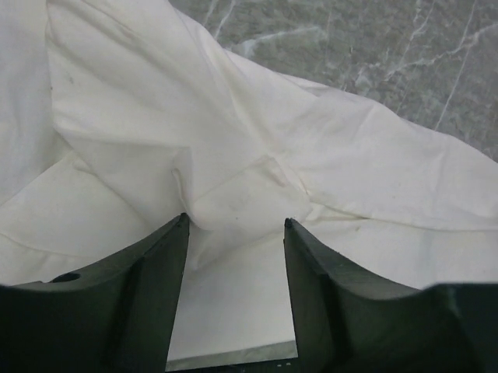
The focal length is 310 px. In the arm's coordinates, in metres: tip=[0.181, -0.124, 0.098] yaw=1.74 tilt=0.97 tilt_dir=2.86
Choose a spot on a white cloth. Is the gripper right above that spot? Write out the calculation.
White cloth: at (175, 126)
Going straight down, the gripper lands at: (176, 207)
Gap right in the image ≈ -0.003 m
Gap up in the image ≈ 0.057 m
Image right, in the arm's axes = (cos(yaw), sin(yaw)) = (cos(1.74), sin(1.74)) = (-0.168, 0.986)
Image up, in the arm's axes = (-sin(yaw), cos(yaw)) = (-0.986, -0.168)
Move = gap right × image right + gap up × image up = -0.003 × (-0.168, 0.986) + 0.057 × (-0.986, -0.168) = (-0.056, -0.013) m
New position = tip + move = (0.181, -0.124) + (-0.056, -0.013) = (0.125, -0.137) m
Length of the move = √((-0.056)² + (-0.013)²) = 0.057 m
Lined up (within 0.02 m)? 0.057 ≥ 0.02, so no
